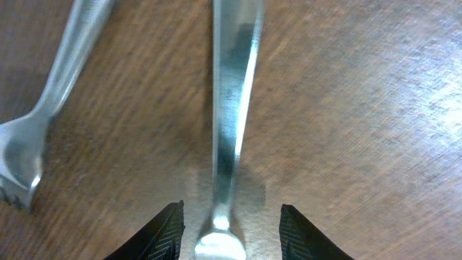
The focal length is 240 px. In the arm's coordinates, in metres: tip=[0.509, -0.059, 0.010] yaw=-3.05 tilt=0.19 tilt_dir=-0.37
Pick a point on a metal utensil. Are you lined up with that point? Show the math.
Metal utensil: at (23, 132)
Going straight down, the gripper lands at: (234, 194)
Error right in the picture ≈ -0.097 m
Error up in the picture ≈ 0.028 m
Picture right, in the arm's axes = (cos(yaw), sin(yaw)) = (cos(-3.05), sin(-3.05)) = (-0.996, -0.091)
Picture up, in the arm's axes = (-sin(yaw), cos(yaw)) = (0.091, -0.996)
Move = error right × picture right + error up × picture up = -0.097 × (-0.996, -0.091) + 0.028 × (0.091, -0.996) = (0.099, -0.019) m
New position = tip + move = (0.509, -0.059) + (0.099, -0.019) = (0.608, -0.078) m
Distance to move = √(0.099² + (-0.019)²) = 0.101 m
Lined up (within 0.02 m)? 0.101 ≥ 0.02, so no
